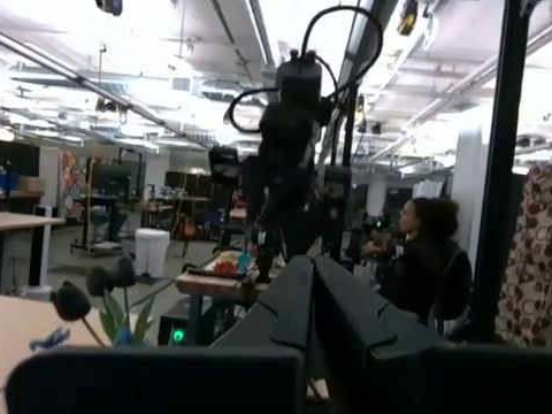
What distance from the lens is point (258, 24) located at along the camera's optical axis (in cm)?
338.6

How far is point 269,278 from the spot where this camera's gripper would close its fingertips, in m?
1.752

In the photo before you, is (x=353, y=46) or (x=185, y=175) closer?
(x=353, y=46)

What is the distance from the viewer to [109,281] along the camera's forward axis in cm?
50.4

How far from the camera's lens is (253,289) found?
5.712ft

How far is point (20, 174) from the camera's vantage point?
4.107 m

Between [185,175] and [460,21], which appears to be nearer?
[460,21]

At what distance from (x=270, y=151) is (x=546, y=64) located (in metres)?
4.308

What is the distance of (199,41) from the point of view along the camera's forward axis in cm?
418.4

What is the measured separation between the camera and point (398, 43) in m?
3.648

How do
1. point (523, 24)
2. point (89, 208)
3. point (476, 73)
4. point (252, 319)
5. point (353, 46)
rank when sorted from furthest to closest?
point (89, 208)
point (476, 73)
point (353, 46)
point (523, 24)
point (252, 319)

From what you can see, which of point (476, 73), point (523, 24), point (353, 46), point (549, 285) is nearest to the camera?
point (523, 24)

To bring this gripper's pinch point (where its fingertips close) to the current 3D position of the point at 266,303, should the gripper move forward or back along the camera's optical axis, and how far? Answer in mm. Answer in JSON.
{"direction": "back", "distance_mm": 36}

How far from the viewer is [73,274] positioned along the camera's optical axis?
4233 millimetres

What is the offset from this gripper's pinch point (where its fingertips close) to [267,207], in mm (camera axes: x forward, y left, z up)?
(299, 21, 19)

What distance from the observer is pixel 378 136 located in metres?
5.246

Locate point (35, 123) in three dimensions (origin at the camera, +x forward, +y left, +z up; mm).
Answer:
(5277, 3407, 1178)

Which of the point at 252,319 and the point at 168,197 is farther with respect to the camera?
the point at 168,197

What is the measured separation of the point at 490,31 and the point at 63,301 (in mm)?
4260

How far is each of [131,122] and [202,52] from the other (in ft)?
5.788

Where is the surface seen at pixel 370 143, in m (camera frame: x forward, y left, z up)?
(5.273, -1.343, 0.904)

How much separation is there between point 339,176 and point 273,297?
1.265 feet

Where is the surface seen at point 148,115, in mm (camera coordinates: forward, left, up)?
(5354, 1818, 1307)

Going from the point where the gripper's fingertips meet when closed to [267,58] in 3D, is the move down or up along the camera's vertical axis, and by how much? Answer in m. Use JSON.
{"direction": "up", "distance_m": 1.565}

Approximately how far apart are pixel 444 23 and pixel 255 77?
2.287 m

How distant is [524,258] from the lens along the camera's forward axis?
3.362 meters

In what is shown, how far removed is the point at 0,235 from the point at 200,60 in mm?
2844
